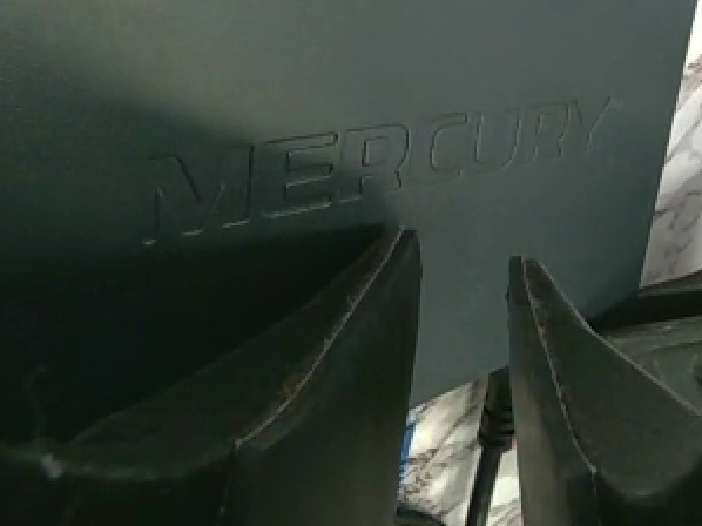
Depth comparison between pixel (181, 132) and pixel (625, 419): which is farther? -> Pixel (181, 132)
Pixel (327, 130): more than 11 centimeters from the lens or not? -> Yes
How far does pixel (243, 508) lie from the point of view of this shot in centimeters? -> 6.9 centimeters
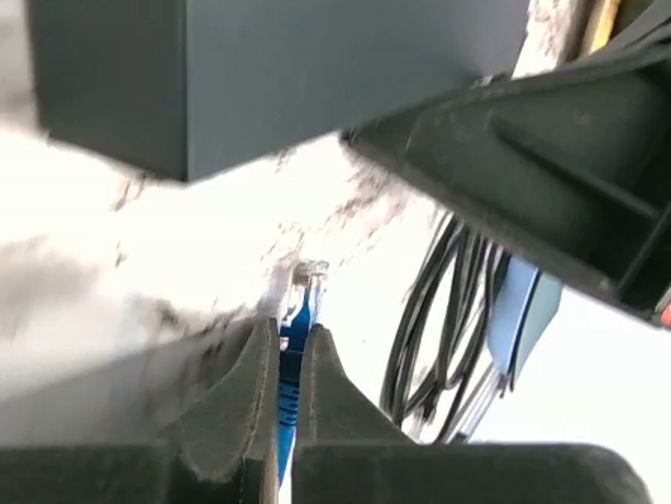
Depth comparison between pixel (130, 318) and pixel (564, 97): which is farther? -> Pixel (564, 97)
Pixel (247, 65): more than 10 centimeters from the lens or not? -> No
How far does pixel (400, 396) lie from the point of view of this shot in centimeters? -> 27.7 centimeters
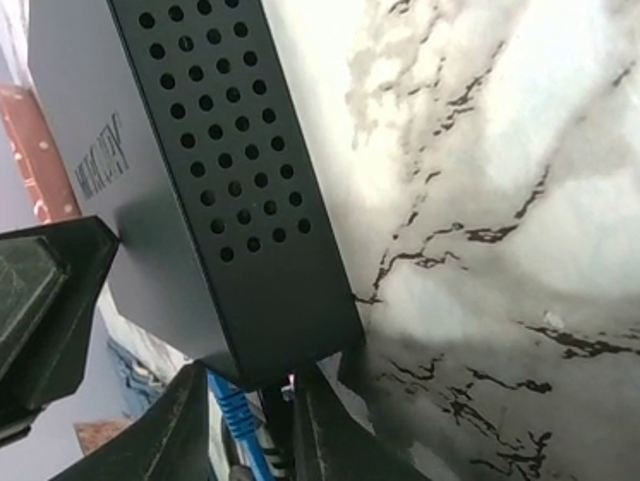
Depth comparison between pixel (368, 115) and pixel (613, 322): which is farther? -> Pixel (368, 115)
Pixel (220, 385): more than 40 centimeters from the lens or not? -> No
How far does pixel (410, 306) lie from the point of view of this shot in centimeters? -> 10.6 centimeters
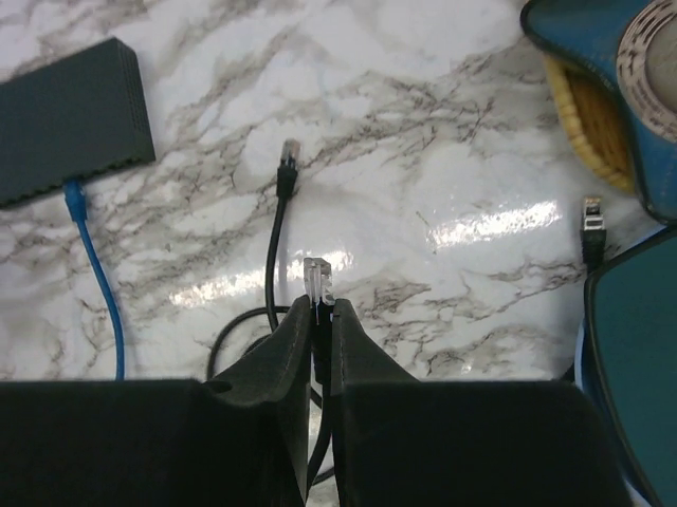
Pixel (361, 231): more than 14 centimeters from the lens or not? -> Yes
How far does pixel (156, 89) lie from the point of view of this shot in centimeters? -> 34.5 centimeters
